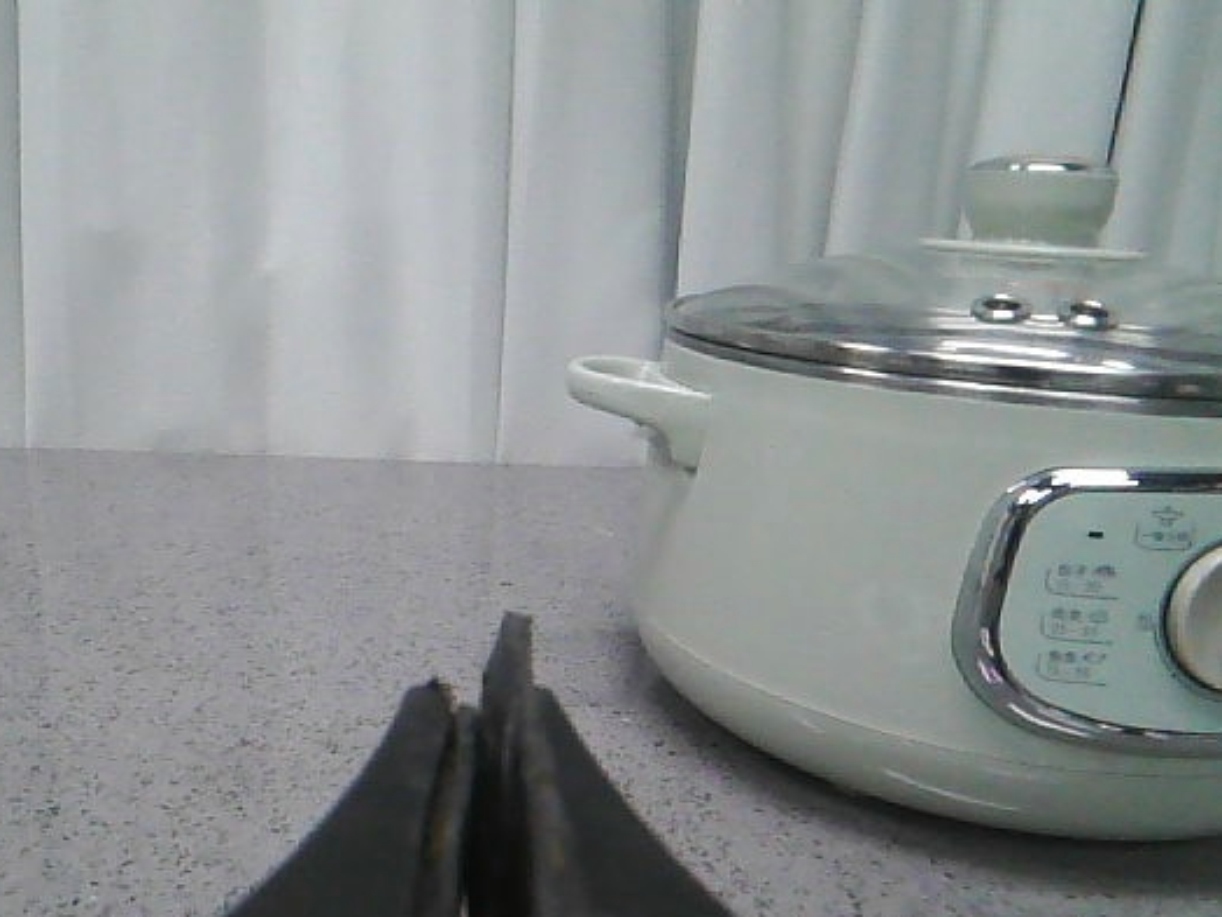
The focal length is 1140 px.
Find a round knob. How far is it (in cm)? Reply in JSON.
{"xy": [1202, 605], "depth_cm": 27.8}
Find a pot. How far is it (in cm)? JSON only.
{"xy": [938, 572], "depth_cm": 30.3}
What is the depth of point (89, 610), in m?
0.487
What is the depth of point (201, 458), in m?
0.772
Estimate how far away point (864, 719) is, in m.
0.322
